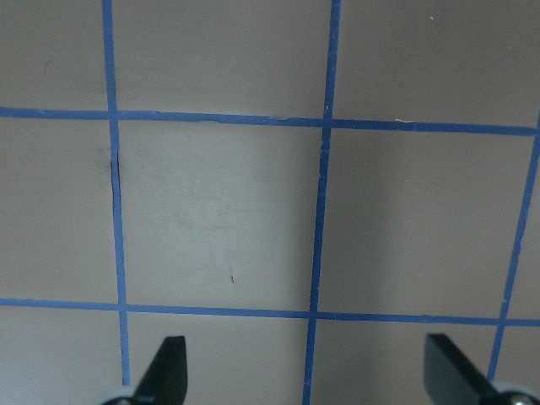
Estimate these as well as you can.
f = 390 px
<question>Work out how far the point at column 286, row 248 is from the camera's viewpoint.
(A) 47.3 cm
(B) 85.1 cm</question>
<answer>A</answer>
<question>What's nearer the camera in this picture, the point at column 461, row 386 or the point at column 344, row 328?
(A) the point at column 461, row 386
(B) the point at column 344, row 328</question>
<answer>A</answer>
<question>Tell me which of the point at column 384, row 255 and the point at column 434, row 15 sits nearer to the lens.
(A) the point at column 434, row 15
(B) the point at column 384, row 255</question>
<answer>A</answer>
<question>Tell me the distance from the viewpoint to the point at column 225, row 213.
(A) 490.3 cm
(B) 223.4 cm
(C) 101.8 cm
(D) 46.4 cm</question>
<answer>D</answer>
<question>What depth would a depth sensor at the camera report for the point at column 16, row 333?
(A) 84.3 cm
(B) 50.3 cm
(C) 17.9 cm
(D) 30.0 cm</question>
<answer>B</answer>
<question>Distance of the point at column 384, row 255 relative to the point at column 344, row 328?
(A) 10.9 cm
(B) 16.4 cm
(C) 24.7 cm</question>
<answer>A</answer>
